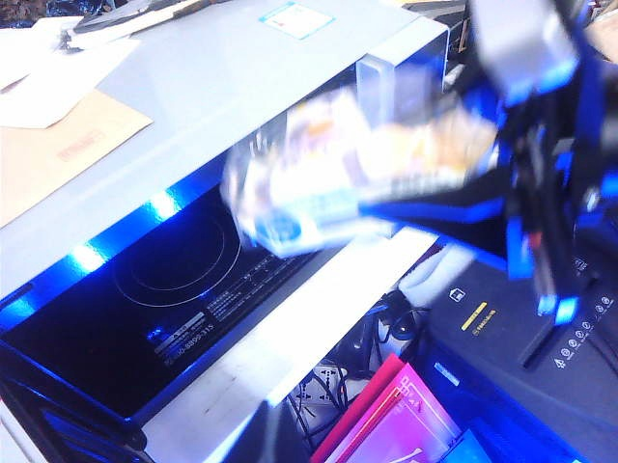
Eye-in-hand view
distance camera the brown envelope @ (58,145)
Reply in plain English.
It's about 33.9 cm away.
distance camera point (402,128)
Reply in plain English.
It's about 24.8 cm away.
distance camera point (246,271)
Reply in plain English.
It's about 51.9 cm away.
distance camera point (23,235)
Reply in plain English.
It's about 28.6 cm away.
distance camera point (384,209)
Reply in plain English.
It's about 23.5 cm away.
distance camera point (373,327)
Reply in plain English.
It's about 92.4 cm away.
How far does the camera sit from point (182,296)? Reply in plain English.
Estimated at 50.5 cm.
What's the range from the camera to point (4,429)? Reply in plain English.
Estimated at 20.6 cm.
